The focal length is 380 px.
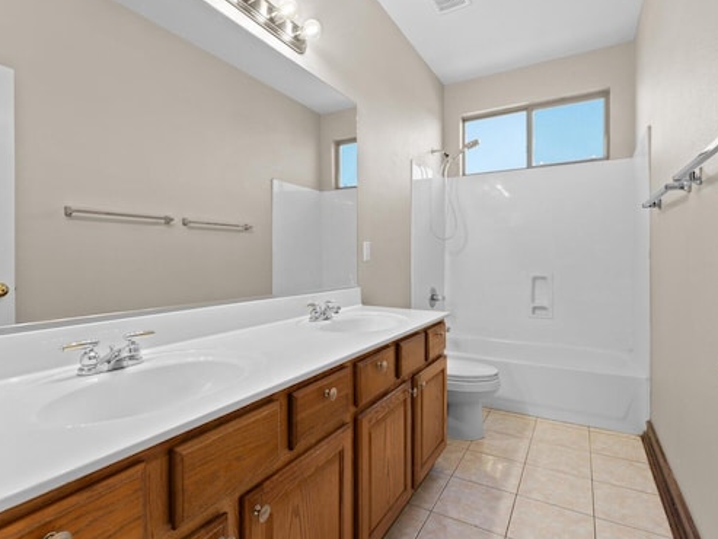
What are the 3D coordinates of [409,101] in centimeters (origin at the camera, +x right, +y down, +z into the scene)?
(38, -125, 281)

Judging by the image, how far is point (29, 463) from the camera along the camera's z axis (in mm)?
512

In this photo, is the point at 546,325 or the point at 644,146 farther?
the point at 546,325

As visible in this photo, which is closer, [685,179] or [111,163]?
[111,163]

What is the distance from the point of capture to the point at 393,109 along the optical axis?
8.43 ft

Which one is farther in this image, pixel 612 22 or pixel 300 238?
pixel 612 22

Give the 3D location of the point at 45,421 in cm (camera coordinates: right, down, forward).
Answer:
(-59, 29, 73)

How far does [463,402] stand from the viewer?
227cm

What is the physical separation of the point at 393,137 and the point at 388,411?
1.84m

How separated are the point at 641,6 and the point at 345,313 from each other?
272cm

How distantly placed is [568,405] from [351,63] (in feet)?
8.31

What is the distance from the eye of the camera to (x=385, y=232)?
245cm

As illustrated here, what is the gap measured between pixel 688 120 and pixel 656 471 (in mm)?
1647

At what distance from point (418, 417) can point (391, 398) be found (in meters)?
0.30

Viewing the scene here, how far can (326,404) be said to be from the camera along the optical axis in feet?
3.39

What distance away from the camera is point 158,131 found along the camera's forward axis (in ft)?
3.83

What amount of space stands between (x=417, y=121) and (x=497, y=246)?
1.24 metres

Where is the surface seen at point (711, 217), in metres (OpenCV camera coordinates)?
(1.12, -0.16, 1.20)

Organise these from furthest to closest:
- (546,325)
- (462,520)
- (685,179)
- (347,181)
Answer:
(546,325)
(347,181)
(462,520)
(685,179)

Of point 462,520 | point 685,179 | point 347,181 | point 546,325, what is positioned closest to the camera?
point 685,179

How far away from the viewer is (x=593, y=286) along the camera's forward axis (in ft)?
9.49

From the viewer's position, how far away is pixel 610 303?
283 cm

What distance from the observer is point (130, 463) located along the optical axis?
0.59 metres
